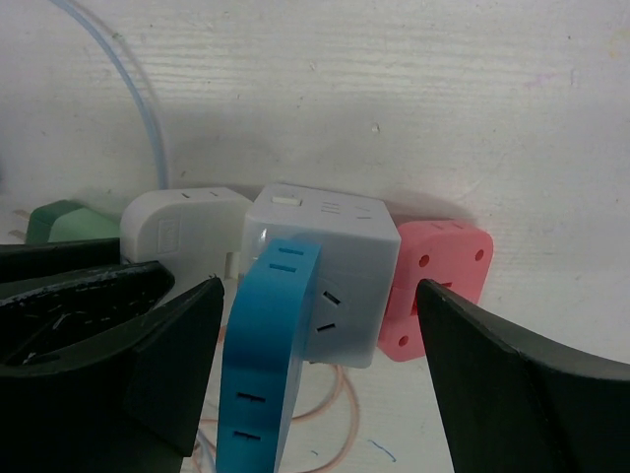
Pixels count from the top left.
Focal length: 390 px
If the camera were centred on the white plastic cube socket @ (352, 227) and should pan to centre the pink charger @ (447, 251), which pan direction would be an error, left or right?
Left
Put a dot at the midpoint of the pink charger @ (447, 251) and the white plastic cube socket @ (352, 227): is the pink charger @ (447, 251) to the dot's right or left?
Right
